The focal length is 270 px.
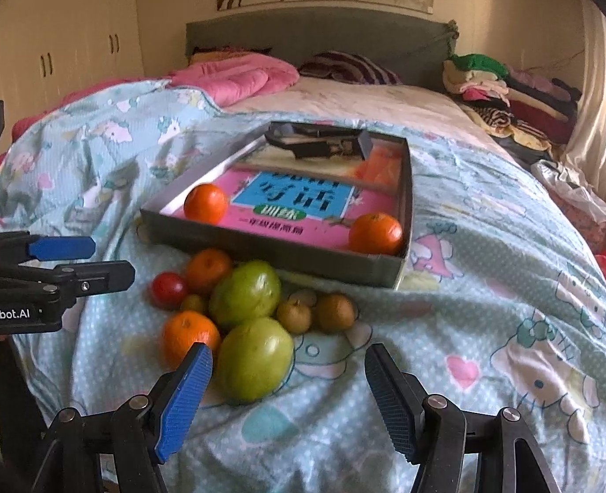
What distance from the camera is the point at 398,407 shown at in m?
0.072

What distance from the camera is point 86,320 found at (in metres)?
0.152

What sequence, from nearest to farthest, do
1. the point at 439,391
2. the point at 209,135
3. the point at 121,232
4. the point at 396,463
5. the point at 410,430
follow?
the point at 410,430 < the point at 396,463 < the point at 439,391 < the point at 121,232 < the point at 209,135

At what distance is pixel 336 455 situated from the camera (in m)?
0.106

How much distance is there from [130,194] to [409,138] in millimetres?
477

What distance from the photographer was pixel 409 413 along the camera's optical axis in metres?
0.065

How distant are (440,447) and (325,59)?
1.822 m

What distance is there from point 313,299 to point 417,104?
3.339ft

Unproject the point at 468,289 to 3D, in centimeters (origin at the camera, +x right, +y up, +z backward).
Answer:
(13.5, -3.1, -18.9)

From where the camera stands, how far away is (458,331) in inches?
5.86

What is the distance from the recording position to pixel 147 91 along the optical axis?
53.3cm

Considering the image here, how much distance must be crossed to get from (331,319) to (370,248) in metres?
0.055

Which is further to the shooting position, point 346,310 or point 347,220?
point 347,220

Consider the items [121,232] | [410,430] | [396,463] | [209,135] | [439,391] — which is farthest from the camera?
[209,135]

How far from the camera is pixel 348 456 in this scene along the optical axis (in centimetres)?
10.5

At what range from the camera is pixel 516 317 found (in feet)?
0.472

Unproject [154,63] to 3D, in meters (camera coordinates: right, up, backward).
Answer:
(-1.487, 1.971, -2.034)

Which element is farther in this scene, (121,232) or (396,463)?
(121,232)

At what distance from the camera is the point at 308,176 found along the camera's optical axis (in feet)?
1.027

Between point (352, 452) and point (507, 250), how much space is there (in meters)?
0.221

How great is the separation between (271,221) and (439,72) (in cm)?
206.3

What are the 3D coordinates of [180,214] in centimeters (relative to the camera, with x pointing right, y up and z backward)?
(-12.3, 3.5, -25.6)

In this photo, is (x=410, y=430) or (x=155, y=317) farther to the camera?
(x=155, y=317)
